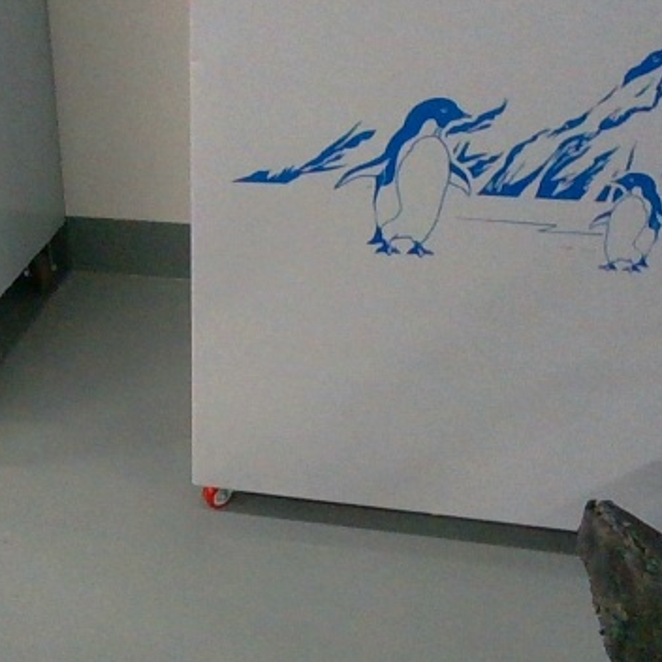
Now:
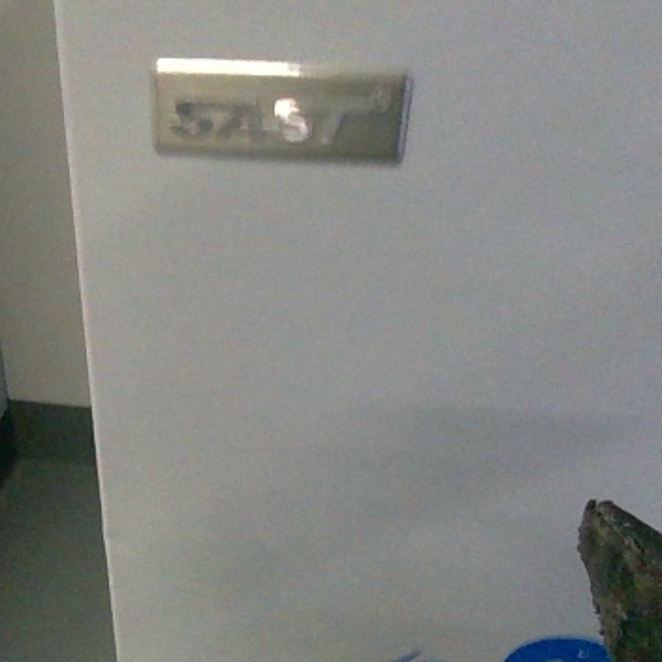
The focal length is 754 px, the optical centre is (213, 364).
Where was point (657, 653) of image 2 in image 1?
on the gripper
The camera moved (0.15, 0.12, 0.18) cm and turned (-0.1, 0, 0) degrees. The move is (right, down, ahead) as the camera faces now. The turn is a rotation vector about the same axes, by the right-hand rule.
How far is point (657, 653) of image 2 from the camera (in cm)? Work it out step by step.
Match in image 1: it moves with the camera, so can't triangulate
Depth ≈ 8.6 cm
